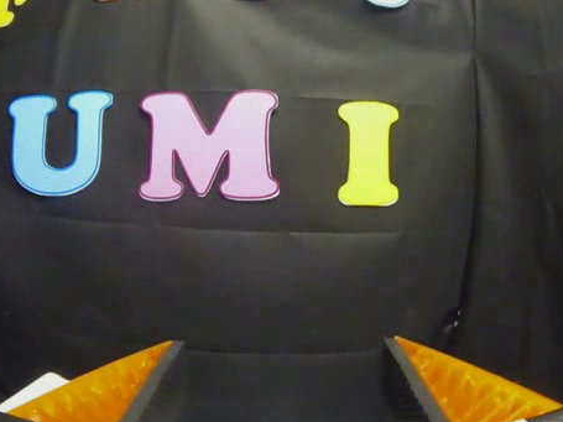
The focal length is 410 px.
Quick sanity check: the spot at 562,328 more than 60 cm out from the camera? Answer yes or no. Yes
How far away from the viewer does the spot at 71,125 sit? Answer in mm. 930 mm.
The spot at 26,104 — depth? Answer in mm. The camera is 918 mm from the spot at 26,104.
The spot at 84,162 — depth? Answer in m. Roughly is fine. Estimated at 0.93 m.
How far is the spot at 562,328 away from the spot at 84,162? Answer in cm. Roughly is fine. roughly 123 cm
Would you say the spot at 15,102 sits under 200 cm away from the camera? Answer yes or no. Yes
